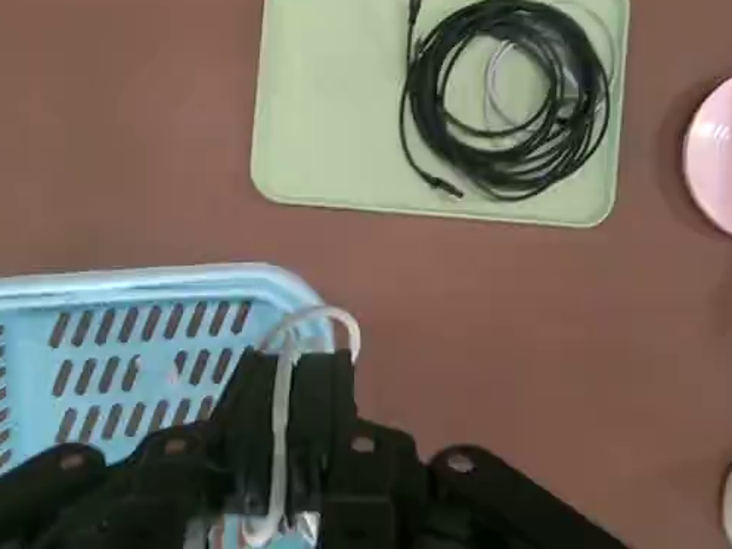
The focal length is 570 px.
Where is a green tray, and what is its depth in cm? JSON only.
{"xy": [325, 76], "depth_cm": 57.1}
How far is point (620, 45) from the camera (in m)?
0.600
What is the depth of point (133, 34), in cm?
55.3
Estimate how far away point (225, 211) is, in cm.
56.3
